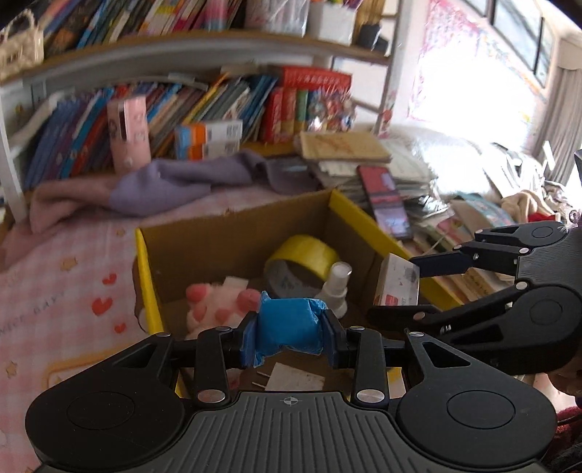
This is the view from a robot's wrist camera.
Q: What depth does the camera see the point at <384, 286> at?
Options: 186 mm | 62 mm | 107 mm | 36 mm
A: 186 mm
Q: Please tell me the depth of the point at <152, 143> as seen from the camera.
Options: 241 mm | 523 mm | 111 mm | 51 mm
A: 523 mm
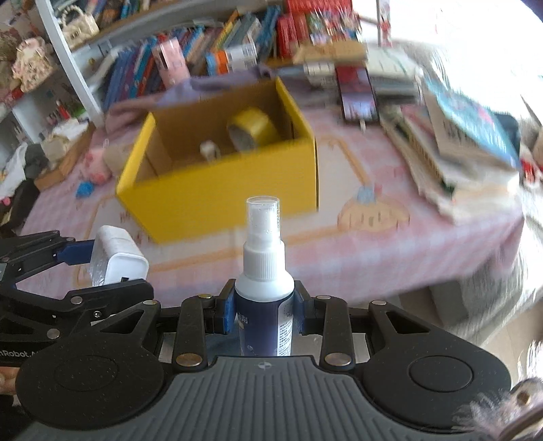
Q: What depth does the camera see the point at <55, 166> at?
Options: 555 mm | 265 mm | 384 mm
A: 555 mm
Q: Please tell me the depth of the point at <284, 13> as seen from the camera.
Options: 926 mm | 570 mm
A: 570 mm
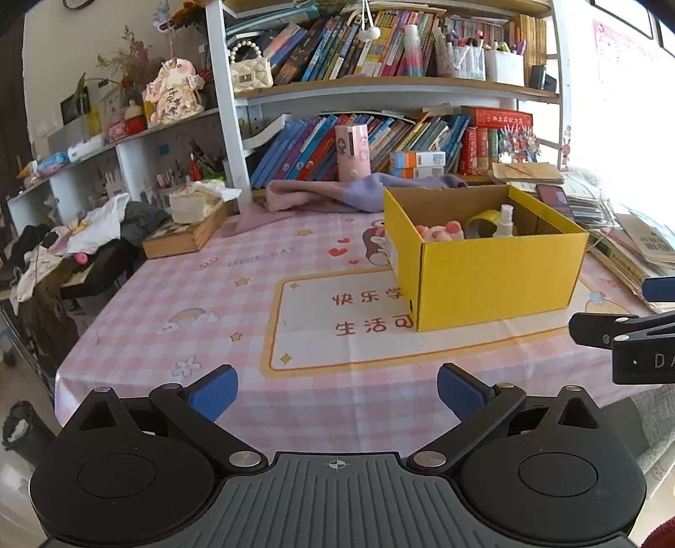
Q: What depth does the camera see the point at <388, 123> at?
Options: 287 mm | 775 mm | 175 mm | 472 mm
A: 775 mm
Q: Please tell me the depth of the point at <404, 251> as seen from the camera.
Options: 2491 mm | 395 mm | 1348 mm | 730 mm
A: 395 mm
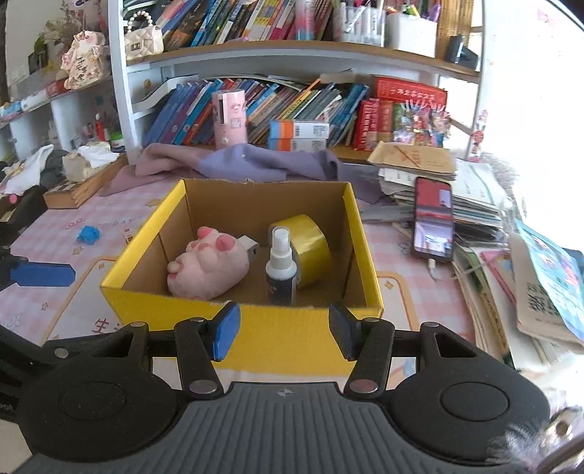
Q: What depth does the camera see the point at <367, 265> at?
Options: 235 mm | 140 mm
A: 235 mm
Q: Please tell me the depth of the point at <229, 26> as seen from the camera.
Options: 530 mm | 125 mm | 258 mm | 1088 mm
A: 530 mm
